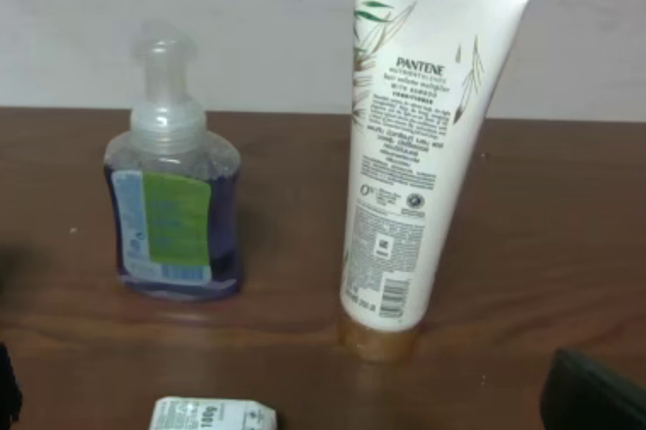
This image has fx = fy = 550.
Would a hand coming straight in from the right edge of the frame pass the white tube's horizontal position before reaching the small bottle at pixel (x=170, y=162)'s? Yes
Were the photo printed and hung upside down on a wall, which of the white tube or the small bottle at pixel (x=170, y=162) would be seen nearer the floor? The white tube
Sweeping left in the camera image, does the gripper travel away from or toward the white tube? Away from
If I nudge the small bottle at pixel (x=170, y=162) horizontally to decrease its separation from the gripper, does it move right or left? Right
